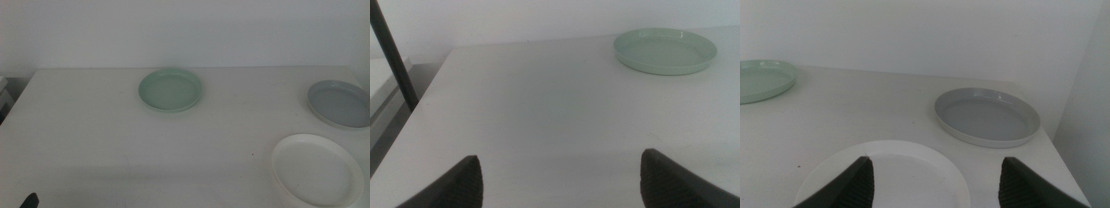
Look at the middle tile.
Where does the dark pole seen at (x=394, y=55) sit laterally compared with the fingertips? Give it in cm.
Answer: 23.1cm to the left.
Is the dark pole seen at (x=394, y=55) still farther away than 40cm along the line the tool tip is pointing?
Answer: No.
